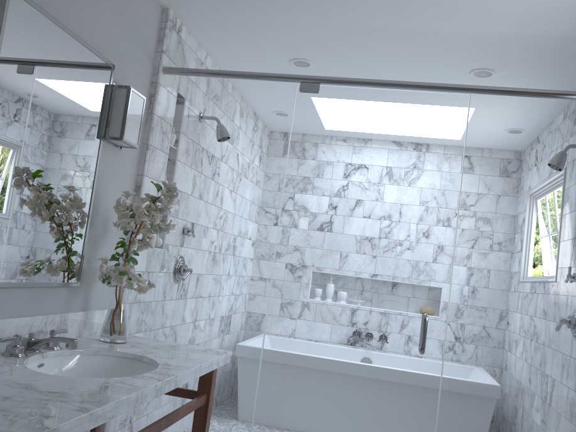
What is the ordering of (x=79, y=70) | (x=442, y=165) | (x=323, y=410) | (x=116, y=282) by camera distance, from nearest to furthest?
(x=79, y=70) < (x=116, y=282) < (x=323, y=410) < (x=442, y=165)

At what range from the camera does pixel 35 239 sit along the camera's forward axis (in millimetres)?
2065

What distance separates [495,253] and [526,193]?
887 millimetres

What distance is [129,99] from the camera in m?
2.50

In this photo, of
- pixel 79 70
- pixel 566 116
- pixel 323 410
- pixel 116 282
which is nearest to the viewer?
pixel 79 70

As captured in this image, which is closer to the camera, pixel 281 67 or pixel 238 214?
pixel 281 67

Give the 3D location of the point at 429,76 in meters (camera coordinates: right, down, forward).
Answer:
(0.86, -0.85, 3.40)

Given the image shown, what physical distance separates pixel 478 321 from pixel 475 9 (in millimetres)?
4687

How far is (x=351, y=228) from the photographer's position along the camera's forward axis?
710cm

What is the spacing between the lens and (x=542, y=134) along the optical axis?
281 inches

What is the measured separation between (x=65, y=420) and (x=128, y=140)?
59.2 inches

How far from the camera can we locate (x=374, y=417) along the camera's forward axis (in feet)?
17.5

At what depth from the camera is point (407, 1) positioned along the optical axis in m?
2.53

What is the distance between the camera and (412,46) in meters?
3.00

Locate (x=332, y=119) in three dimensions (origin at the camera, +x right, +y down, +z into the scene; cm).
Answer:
(62, -135, 786)

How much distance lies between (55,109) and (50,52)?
8.1 inches

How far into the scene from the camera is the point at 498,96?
268 inches

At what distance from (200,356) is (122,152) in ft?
3.41

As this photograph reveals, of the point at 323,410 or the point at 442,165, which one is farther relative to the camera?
the point at 442,165

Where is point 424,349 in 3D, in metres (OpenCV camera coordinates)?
(0.60, 0.59, 2.46)

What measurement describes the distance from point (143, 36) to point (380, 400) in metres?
4.08

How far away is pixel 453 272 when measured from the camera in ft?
22.1

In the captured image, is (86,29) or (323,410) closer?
(86,29)
